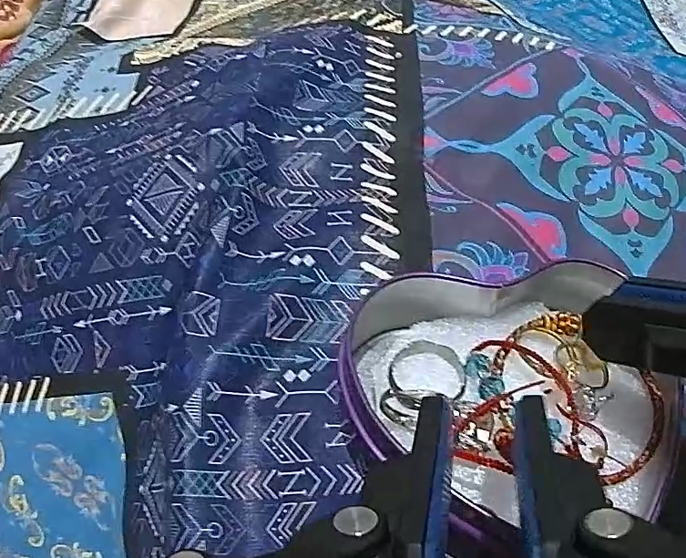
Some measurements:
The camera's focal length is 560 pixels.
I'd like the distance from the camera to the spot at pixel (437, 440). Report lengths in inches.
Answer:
3.9in
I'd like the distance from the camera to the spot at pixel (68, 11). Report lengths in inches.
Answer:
14.9in
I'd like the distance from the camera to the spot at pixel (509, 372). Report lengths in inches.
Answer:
6.0in
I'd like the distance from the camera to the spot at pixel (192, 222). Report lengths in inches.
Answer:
7.9in
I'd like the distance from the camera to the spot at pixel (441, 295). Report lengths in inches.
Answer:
6.5in
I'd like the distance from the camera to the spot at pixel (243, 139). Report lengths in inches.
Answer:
8.5in
